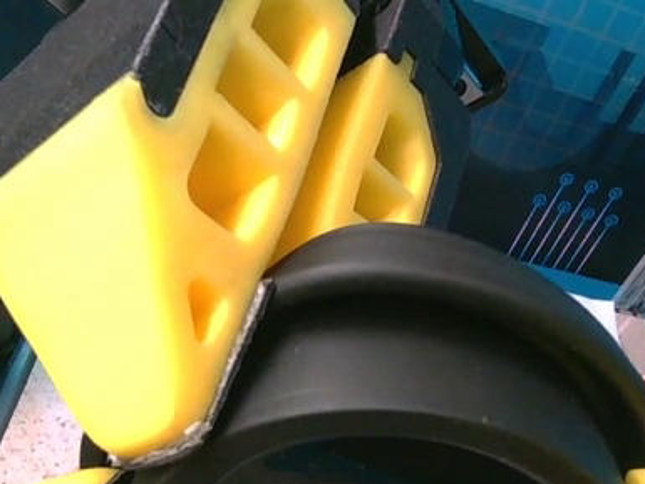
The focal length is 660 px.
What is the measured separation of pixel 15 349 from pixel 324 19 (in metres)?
0.519

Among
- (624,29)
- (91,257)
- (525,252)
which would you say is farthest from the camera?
(525,252)

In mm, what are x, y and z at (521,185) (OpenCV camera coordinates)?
(255, -73, 828)

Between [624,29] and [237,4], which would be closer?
[237,4]

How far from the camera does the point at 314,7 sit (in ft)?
0.296

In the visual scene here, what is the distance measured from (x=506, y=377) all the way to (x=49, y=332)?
0.170ft

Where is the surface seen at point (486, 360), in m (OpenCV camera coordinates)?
(0.018, 0.013, 0.072)

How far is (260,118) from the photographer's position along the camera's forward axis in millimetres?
83

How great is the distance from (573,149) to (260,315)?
799mm

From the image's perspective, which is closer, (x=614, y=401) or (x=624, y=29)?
(x=614, y=401)

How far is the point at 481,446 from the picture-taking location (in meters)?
0.067

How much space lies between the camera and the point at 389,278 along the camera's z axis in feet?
0.241

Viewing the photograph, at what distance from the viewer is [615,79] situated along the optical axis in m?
0.741

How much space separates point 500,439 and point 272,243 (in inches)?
1.34

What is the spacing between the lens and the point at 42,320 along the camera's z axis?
0.251 ft

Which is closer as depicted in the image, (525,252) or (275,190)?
(275,190)

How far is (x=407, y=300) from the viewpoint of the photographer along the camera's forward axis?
76 mm

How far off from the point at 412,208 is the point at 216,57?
0.133 ft

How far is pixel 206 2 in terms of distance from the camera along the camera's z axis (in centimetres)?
7.6

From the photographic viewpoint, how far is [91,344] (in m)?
0.073

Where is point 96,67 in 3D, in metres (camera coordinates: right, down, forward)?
(-0.025, -0.019, 0.075)

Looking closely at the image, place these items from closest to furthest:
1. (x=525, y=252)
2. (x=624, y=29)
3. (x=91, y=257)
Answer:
(x=91, y=257) → (x=624, y=29) → (x=525, y=252)

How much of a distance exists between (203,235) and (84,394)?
0.073 feet
